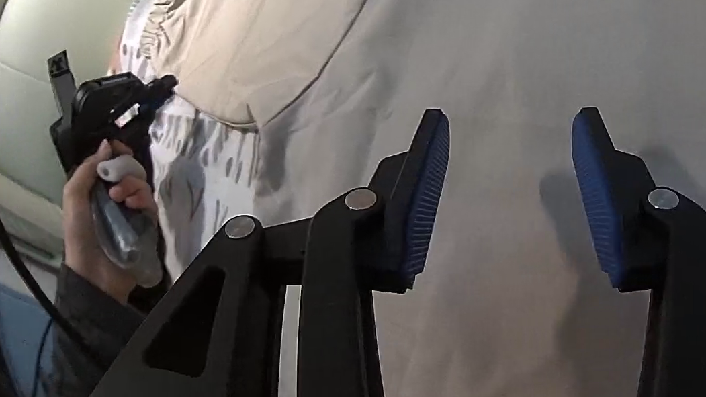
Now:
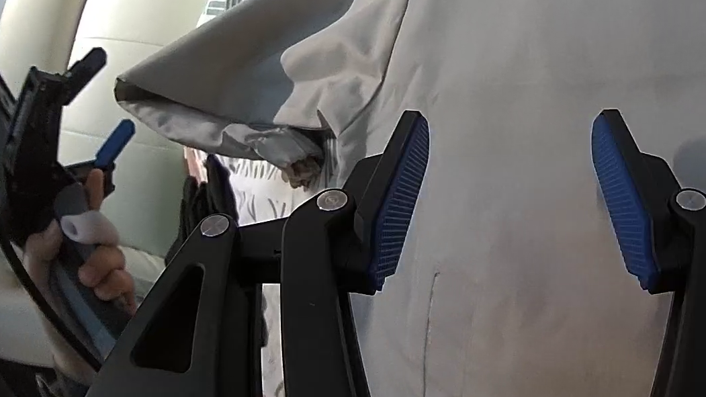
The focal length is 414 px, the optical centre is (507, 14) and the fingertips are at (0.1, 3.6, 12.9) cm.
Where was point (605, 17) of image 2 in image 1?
[598, 58]
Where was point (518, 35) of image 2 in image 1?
[493, 60]
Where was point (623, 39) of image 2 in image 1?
[616, 87]
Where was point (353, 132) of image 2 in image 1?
[274, 128]
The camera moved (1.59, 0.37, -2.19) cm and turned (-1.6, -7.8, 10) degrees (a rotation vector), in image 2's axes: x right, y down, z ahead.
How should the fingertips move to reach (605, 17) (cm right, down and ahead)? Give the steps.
In image 1: (598, 58)
Lens distortion: small
Corrected for the turn = (598, 58) rotated by (1.6, 7.8, -10) degrees = (664, 26)
Disparity in x = 664 - 605 = 59 px
Pixels from centre = 664 - 507 = 157 px
Depth = (focal length * move right - pixels from centre * move ahead) / disparity = (414 * 1.59 - 157 * (-2.19)) / 59 = (658.26 - (-343.83)) / 59 = 1002.09 / 59 = 17.0 cm
Right of the camera = (x - centre x) * depth / focal length = (605 - 507) * 17.0 / 414 = 4.0 cm
Down from the camera = (y - centre y) * depth / focal length = (17 - 14) * 17.0 / 414 = 0.1 cm
From the fingertips = (right, down, depth) - fingertips = (4.0, 0.1, 17.0) - (0.1, 3.6, 12.9) = (3.9, -3.5, 4.1) cm
Between the fingers? no
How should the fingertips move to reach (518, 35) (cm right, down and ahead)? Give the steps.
In image 1: (493, 60)
Lens distortion: small
Corrected for the turn = (493, 60) rotated by (1.6, 7.8, -10) degrees = (556, 45)
Disparity in x = 556 - 518 = 38 px
Pixels from centre = 556 - 507 = 49 px
Depth = (focal length * move right - pixels from centre * move ahead) / disparity = (414 * 1.59 - 49 * (-2.19)) / 38 = (658.26 - (-107.31)) / 38 = 765.57 / 38 = 20.1 cm
Right of the camera = (x - centre x) * depth / focal length = (518 - 507) * 20.1 / 414 = 0.5 cm
Down from the camera = (y - centre y) * depth / focal length = (35 - 14) * 20.1 / 414 = 1.0 cm
From the fingertips = (right, down, depth) - fingertips = (0.5, 1.0, 20.1) - (0.1, 3.6, 12.9) = (0.4, -2.6, 7.2) cm
Between the fingers? no
